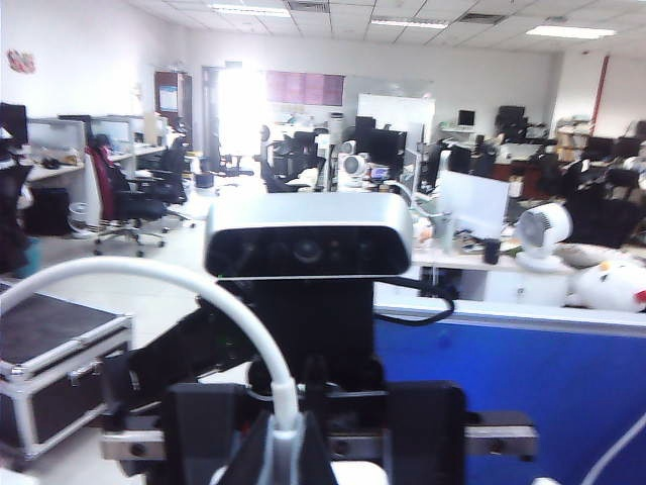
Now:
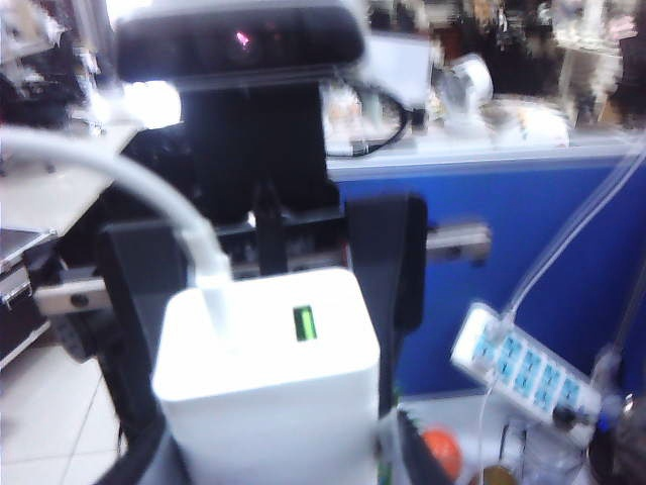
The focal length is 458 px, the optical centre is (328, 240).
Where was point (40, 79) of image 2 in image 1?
[149, 175]
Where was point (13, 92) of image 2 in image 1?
[123, 183]
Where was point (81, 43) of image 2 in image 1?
[191, 149]
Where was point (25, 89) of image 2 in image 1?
[134, 182]
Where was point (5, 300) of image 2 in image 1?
[73, 376]
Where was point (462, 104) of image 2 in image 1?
[537, 239]
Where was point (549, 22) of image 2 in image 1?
[633, 169]
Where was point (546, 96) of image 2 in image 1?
[629, 234]
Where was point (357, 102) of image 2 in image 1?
[429, 225]
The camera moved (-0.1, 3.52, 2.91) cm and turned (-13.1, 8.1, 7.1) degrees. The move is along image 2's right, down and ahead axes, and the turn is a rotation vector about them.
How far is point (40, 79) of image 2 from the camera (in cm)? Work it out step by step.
Same point in image 1: (149, 175)
Lens distortion: small
Corrected for the turn = (149, 175) rotated by (13.1, -8.1, -7.1) degrees = (41, 84)
Disparity in y = 84 − 79 = 5 px, too small to triangulate
Depth ≈ 429.9 cm
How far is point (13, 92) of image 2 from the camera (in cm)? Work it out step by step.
Same point in image 1: (123, 183)
Lens distortion: small
Corrected for the turn = (123, 183) rotated by (13.1, -8.1, -7.1) degrees = (12, 97)
Disparity in y = 97 − 92 = 5 px, too small to triangulate
Depth ≈ 389.9 cm
